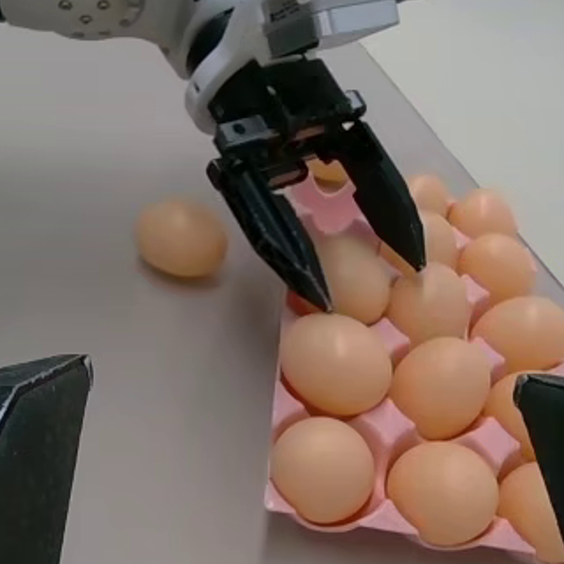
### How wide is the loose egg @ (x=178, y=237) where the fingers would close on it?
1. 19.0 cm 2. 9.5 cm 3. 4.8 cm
3.

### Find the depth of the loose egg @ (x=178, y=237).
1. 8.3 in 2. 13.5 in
2.

